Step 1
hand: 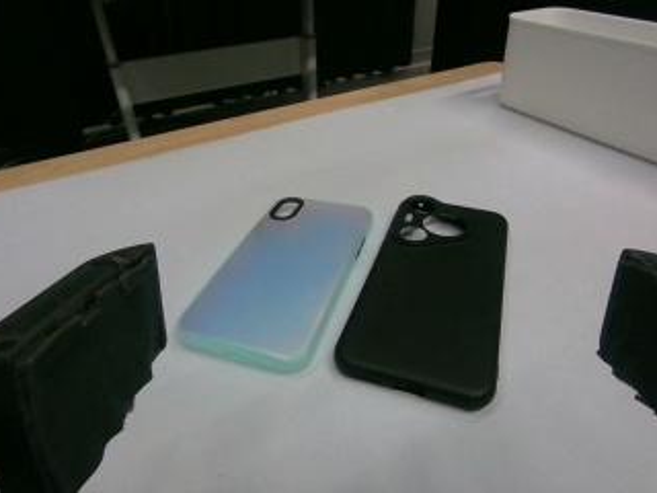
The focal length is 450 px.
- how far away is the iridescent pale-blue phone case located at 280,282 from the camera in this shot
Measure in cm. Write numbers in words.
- Twenty-six centimetres.
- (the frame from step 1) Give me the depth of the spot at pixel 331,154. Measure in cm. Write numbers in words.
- Forty-one centimetres.
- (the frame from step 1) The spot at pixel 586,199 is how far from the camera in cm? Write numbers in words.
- Thirty-five centimetres.
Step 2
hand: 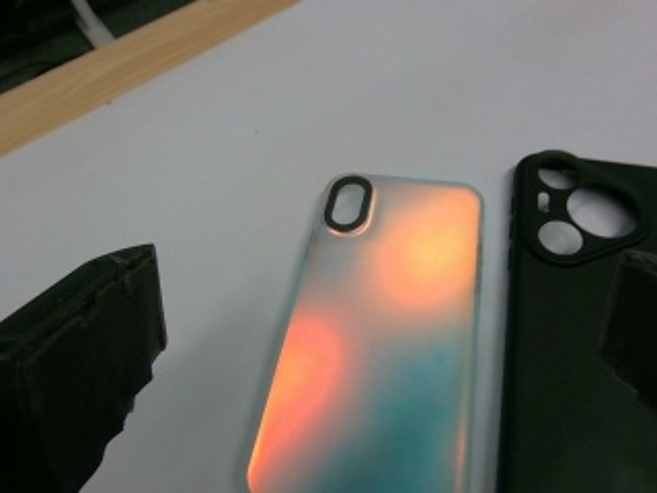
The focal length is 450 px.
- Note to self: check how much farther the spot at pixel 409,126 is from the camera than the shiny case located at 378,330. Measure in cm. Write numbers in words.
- Six centimetres.
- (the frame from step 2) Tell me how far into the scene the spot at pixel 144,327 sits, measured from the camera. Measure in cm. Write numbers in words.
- Eight centimetres.
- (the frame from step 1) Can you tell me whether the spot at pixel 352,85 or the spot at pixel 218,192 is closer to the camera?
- The spot at pixel 218,192.
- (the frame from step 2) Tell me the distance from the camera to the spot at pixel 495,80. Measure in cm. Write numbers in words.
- Twenty-five centimetres.
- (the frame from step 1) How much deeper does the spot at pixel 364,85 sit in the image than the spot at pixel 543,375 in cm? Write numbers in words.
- Two hundred twenty-nine centimetres.
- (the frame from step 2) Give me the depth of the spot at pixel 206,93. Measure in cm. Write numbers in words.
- Twenty-seven centimetres.
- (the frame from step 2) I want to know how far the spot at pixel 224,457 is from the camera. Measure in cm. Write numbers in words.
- Sixteen centimetres.
